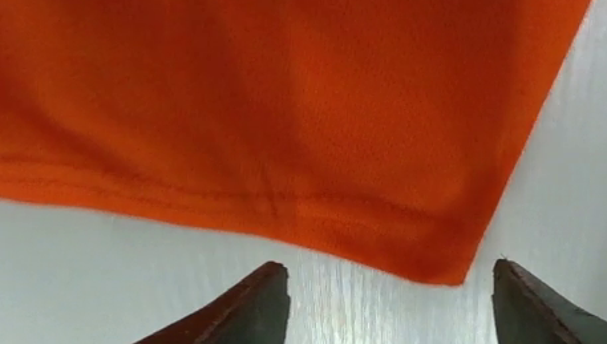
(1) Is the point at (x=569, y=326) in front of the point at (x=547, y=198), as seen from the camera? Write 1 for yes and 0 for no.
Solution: 1
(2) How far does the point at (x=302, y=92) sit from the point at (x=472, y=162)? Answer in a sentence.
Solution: Going straight from the point at (x=472, y=162) to the point at (x=302, y=92) covers 1.8 inches.
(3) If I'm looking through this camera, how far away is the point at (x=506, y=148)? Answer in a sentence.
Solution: Relative to the camera, the point at (x=506, y=148) sits at a depth of 5.6 inches.
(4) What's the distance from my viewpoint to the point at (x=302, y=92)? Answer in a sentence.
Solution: Measured from the camera, the point at (x=302, y=92) is 5.5 inches away.
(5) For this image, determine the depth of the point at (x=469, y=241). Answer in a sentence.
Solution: The distance between the lens and the point at (x=469, y=241) is 6.2 inches.
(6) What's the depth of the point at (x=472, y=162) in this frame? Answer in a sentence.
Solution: Measured from the camera, the point at (x=472, y=162) is 5.7 inches away.
